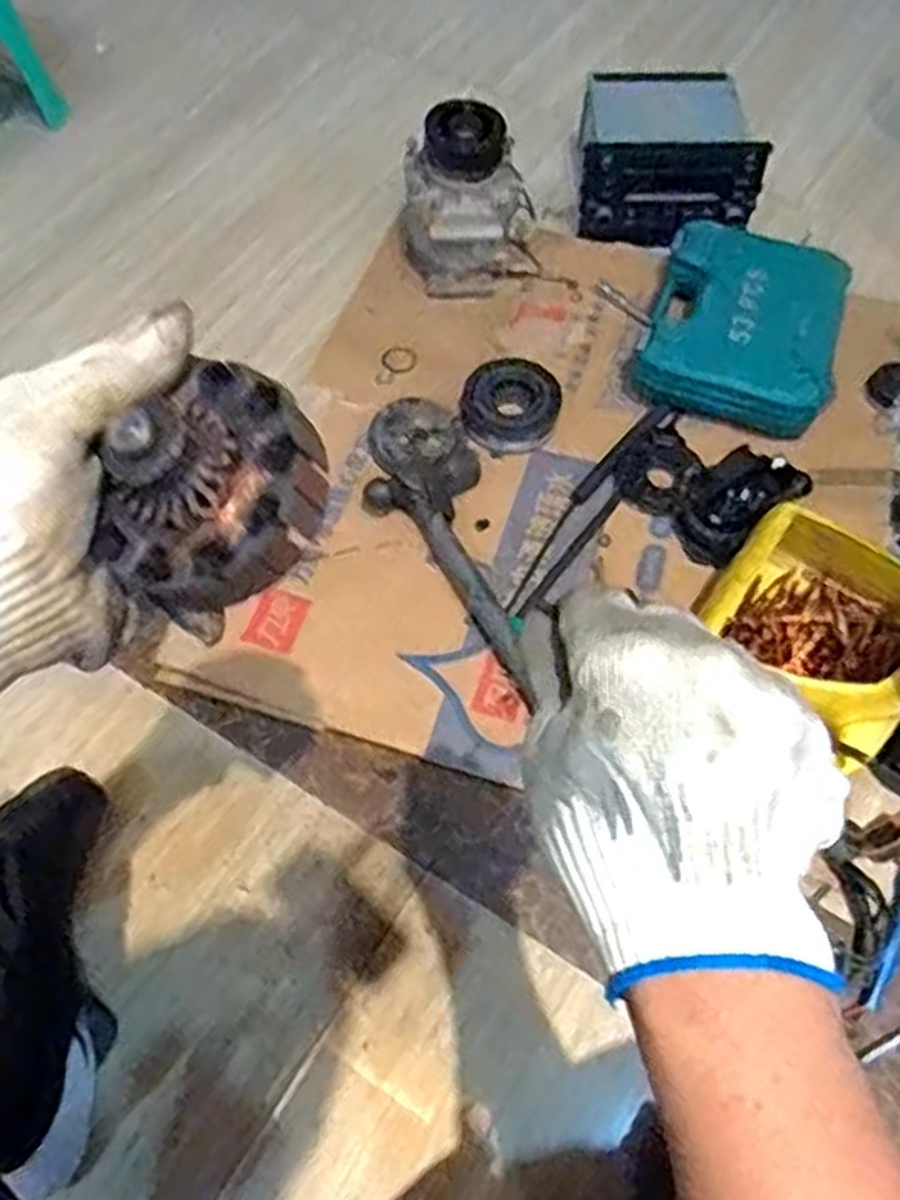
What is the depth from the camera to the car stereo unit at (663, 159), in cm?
117.0
